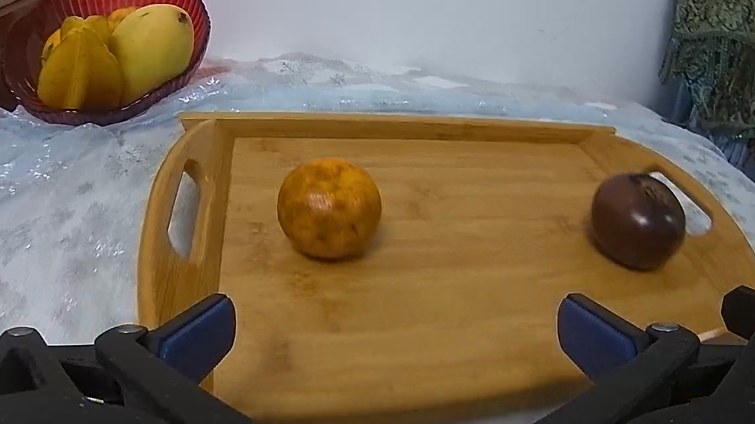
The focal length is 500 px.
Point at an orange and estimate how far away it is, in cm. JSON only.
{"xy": [328, 208], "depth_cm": 23.5}
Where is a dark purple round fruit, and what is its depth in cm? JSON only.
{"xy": [638, 220], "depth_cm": 26.8}
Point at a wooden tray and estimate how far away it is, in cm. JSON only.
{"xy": [443, 356], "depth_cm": 21.4}
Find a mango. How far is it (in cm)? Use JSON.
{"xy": [152, 49], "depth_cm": 37.7}
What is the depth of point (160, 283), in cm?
19.1
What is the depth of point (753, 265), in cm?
26.2
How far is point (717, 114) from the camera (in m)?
0.63
